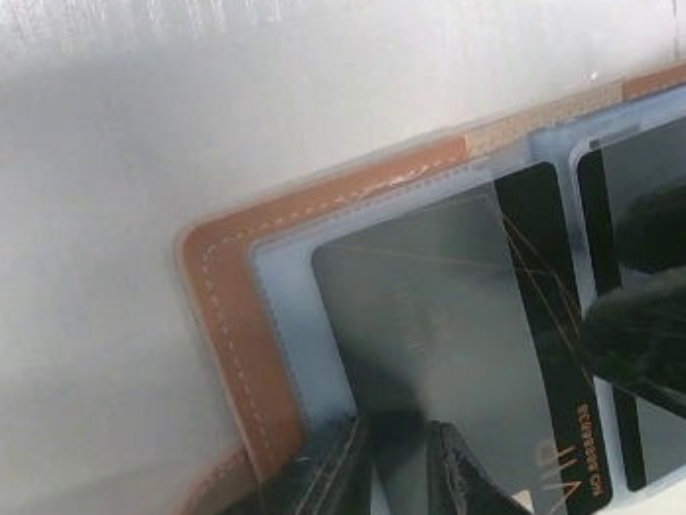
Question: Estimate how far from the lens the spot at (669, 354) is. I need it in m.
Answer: about 0.114 meters

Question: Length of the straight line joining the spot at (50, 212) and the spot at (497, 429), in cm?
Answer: about 9.7 centimeters

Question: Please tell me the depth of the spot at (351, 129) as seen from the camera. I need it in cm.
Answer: about 14.6 centimeters

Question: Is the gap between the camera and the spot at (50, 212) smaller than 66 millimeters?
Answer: nope

